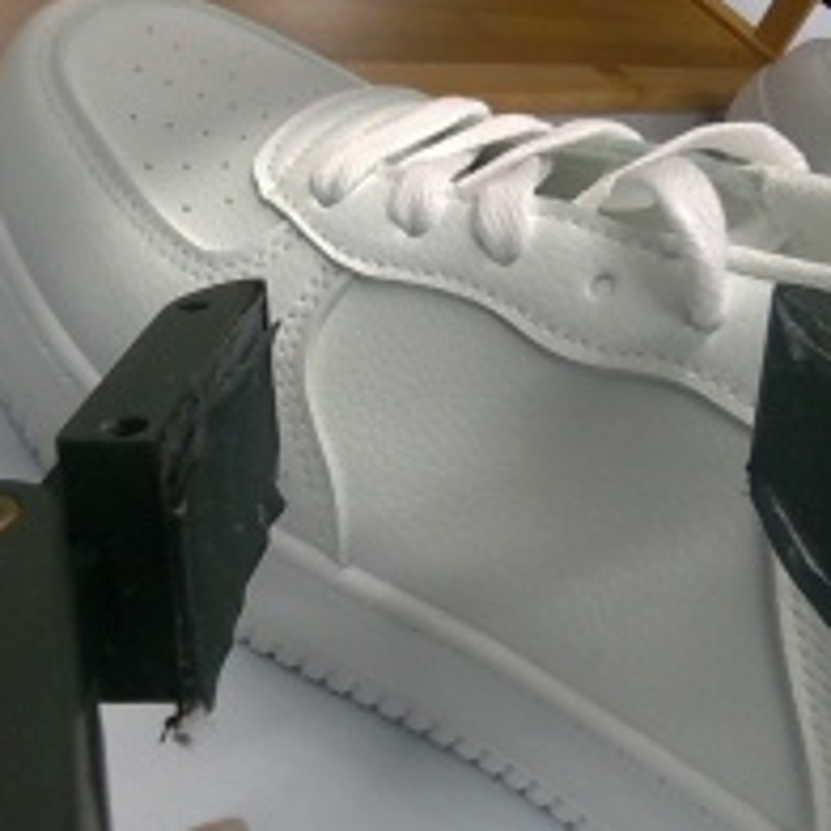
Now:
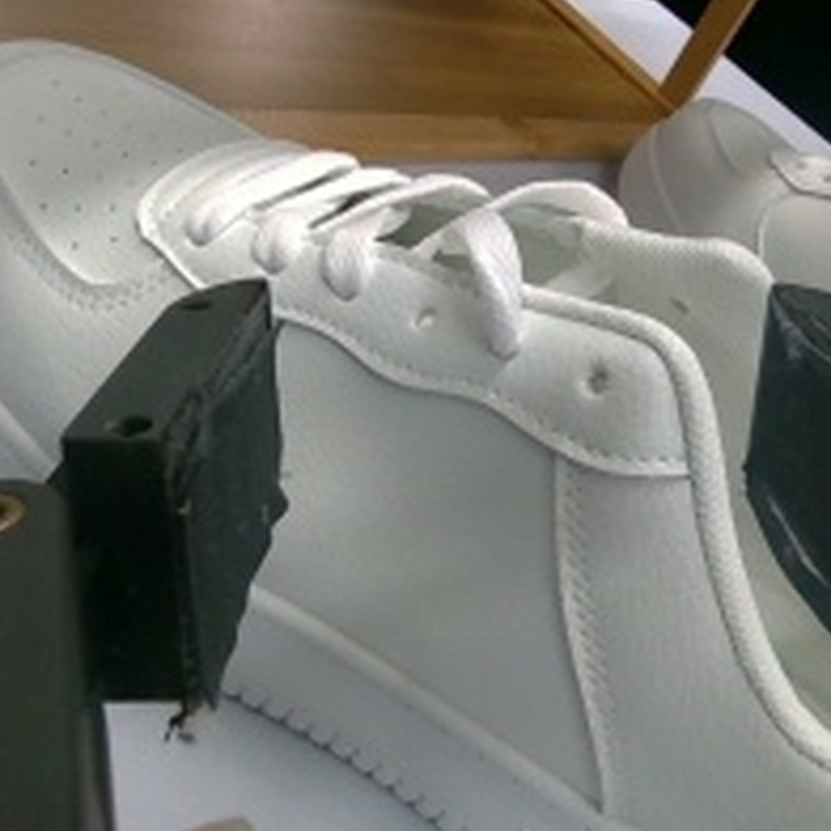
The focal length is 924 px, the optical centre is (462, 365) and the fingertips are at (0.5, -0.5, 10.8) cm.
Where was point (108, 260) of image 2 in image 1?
[224, 224]
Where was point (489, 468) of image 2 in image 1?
[674, 449]
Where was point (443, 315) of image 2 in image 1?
[623, 280]
